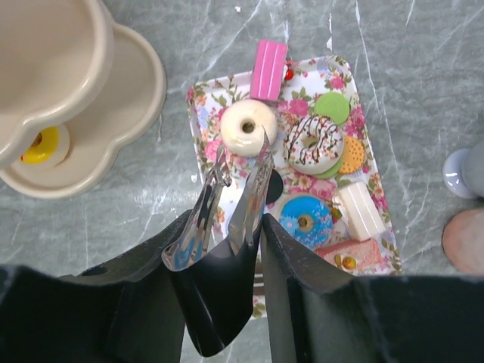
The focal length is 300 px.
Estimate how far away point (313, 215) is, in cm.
33.9
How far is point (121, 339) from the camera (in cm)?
6.3
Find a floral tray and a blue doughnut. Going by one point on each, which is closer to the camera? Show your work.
Floral tray: pixel (320, 76), depth: about 38.6 cm
Blue doughnut: pixel (303, 208), depth: about 33.9 cm
Comparison: 33.9 < 38.6
Answer: blue doughnut
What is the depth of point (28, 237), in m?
0.374
